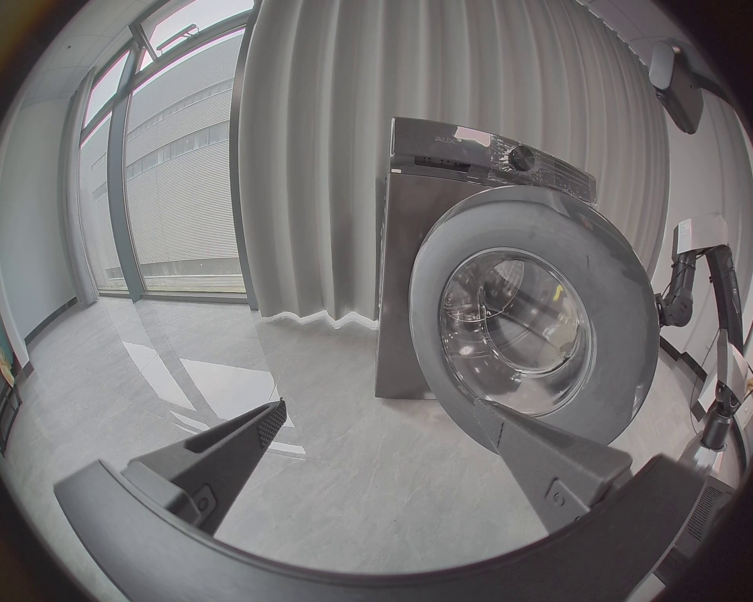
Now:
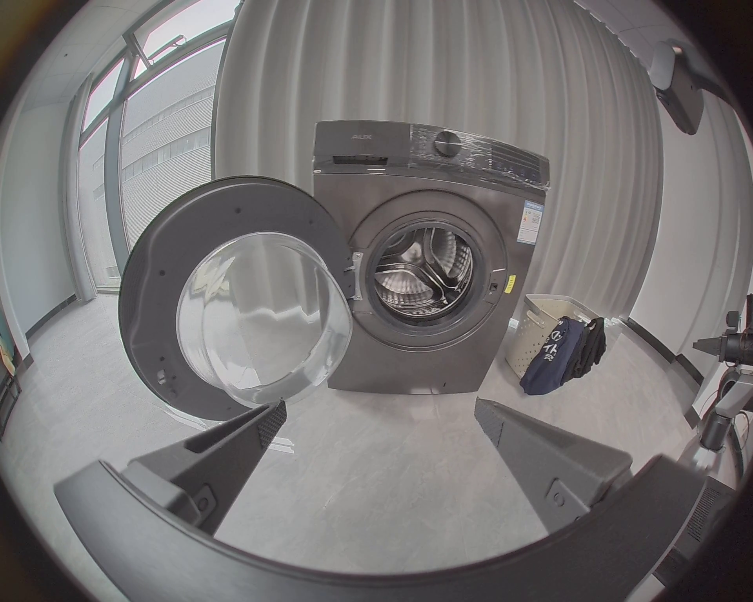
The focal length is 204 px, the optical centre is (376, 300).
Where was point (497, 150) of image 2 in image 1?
[558, 167]
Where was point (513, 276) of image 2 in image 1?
[562, 284]
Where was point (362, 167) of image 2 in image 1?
[444, 171]
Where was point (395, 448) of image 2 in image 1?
[452, 455]
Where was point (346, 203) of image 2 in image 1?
[425, 208]
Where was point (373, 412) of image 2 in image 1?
[424, 420]
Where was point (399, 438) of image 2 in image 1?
[454, 445]
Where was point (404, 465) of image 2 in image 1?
[463, 471]
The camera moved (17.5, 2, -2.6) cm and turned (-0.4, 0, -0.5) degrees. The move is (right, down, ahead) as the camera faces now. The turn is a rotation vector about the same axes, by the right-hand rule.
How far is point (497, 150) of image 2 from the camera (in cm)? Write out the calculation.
Same point in image 1: (558, 167)
Lens distortion: too large to triangulate
Estimated depth ≈ 36.3 cm
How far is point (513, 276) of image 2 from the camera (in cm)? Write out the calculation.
Same point in image 1: (562, 284)
Lens distortion: too large to triangulate
Estimated depth ≈ 50.4 cm
